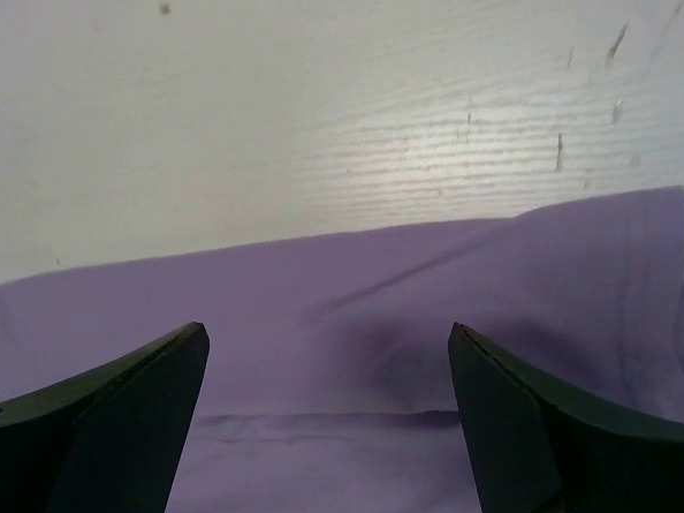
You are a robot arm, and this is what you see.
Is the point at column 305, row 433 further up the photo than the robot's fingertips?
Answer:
No.
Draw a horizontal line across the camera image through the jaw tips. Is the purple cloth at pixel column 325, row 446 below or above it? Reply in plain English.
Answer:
In the camera image, the purple cloth at pixel column 325, row 446 is below the jaw tips.
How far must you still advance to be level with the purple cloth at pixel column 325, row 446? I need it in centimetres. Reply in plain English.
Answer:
Along the tool axis, the purple cloth at pixel column 325, row 446 sits beyond the tool tip by 0.8 centimetres.
